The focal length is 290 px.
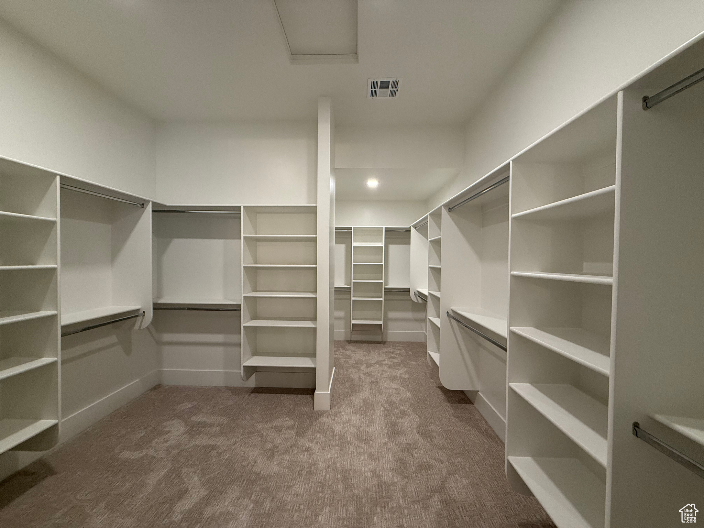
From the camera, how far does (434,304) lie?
3.25 meters

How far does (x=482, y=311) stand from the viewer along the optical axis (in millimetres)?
2561

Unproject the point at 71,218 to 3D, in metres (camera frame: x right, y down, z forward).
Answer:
(-2.36, -0.38, 2.46)

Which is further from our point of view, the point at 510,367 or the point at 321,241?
the point at 321,241

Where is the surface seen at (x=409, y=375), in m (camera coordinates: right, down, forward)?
(0.73, 1.42, 3.73)

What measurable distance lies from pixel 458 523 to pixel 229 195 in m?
3.41

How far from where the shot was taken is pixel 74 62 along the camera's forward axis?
7.64 feet

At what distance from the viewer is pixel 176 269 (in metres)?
3.42

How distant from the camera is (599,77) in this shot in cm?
148

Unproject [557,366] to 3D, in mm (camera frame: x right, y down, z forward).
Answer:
(1085, 541, 1549)

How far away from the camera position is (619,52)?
53.6 inches

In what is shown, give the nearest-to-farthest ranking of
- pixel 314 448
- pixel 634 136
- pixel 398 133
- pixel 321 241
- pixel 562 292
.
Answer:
pixel 634 136, pixel 562 292, pixel 314 448, pixel 321 241, pixel 398 133

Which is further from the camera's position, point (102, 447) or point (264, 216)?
point (264, 216)

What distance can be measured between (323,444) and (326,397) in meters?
0.55

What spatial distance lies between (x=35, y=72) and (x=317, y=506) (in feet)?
11.4

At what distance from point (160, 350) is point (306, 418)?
2000 millimetres

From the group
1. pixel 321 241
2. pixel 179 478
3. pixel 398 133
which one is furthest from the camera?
pixel 398 133

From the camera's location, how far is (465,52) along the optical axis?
2.17 metres

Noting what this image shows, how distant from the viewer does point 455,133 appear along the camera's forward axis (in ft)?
11.0

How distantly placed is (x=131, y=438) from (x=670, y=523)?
3.18m

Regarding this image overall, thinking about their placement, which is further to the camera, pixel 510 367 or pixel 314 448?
pixel 314 448

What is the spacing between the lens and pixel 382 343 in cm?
520

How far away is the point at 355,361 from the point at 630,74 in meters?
3.90
